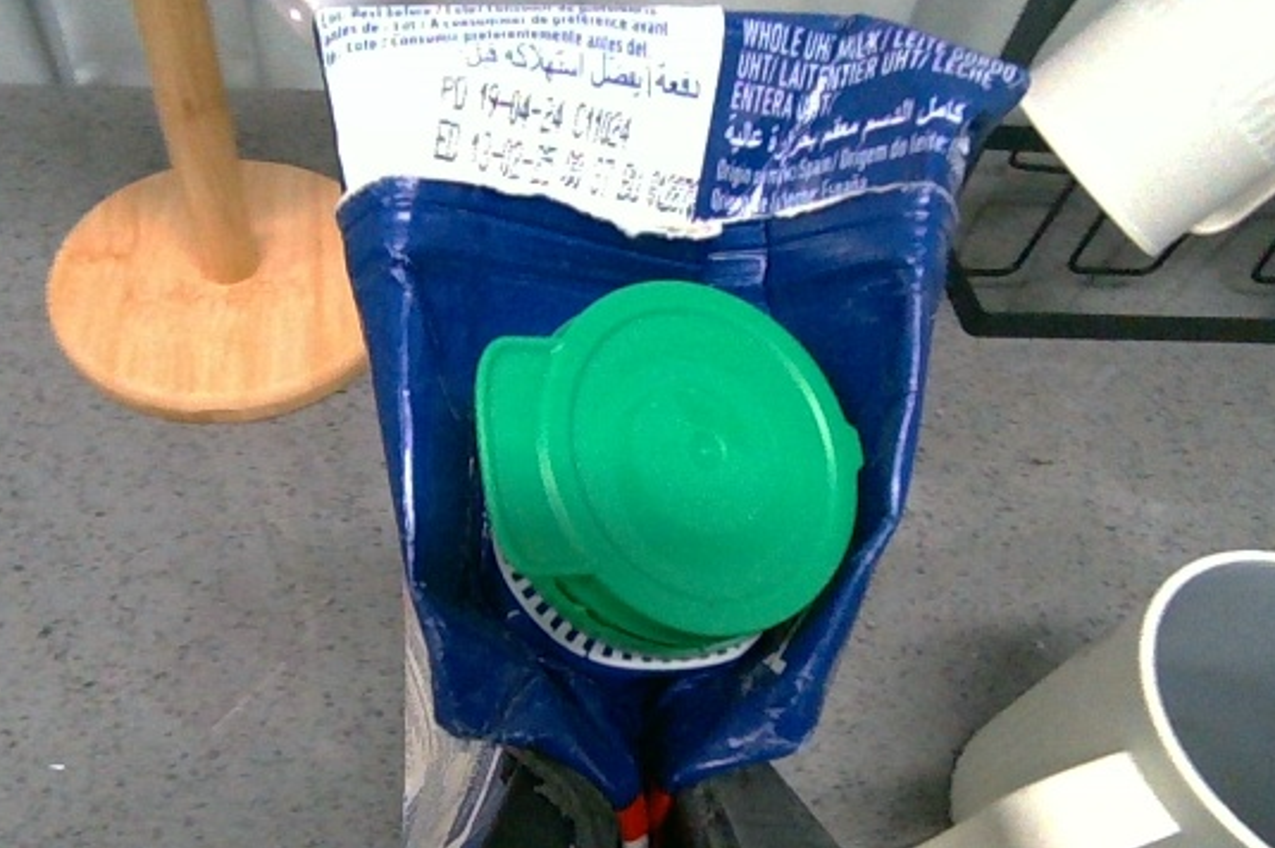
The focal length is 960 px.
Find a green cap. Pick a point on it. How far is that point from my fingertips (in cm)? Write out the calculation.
Where the fingertips would meet: at (630, 696), depth ≈ 10.2 cm
Green cap: at (668, 449), depth ≈ 7.8 cm
Forward = object depth - fingertip depth = 7.8 - 10.2 = -2.4 cm
Right of the fingertips ≈ 0.1 cm
Down from the fingertips ≈ -2.5 cm
Total distance = √(forward² + right² + down²) = √((-2.4)² + 0.1² + (-2.5)²) = 3.5 cm
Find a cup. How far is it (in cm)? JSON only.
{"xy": [1123, 806], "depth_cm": 19.3}
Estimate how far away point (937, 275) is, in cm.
8.6
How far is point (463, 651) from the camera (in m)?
0.08
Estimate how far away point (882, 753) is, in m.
0.29
